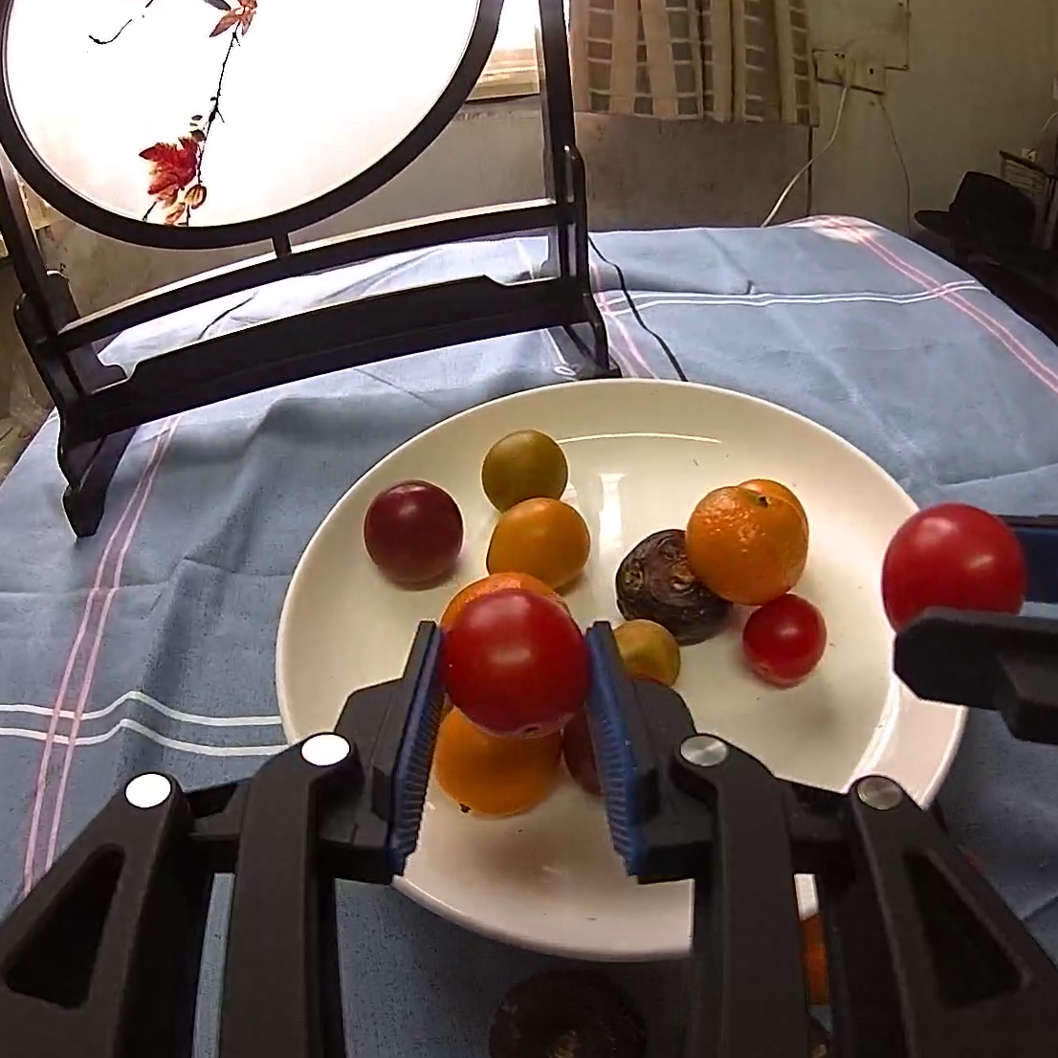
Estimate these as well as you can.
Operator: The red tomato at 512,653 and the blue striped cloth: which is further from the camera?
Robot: Of the two, the red tomato at 512,653 and the blue striped cloth, the farther is the blue striped cloth.
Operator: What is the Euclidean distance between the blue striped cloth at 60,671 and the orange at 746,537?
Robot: Straight-line distance, the blue striped cloth at 60,671 to the orange at 746,537: 30.5 cm.
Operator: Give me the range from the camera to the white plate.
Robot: The z-distance from the camera to the white plate is 14.5 cm.
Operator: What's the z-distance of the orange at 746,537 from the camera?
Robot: As far as I can tell, the orange at 746,537 is 17.7 cm from the camera.
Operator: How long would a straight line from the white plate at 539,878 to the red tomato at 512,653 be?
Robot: The segment joining the white plate at 539,878 and the red tomato at 512,653 has a length of 9.4 cm.
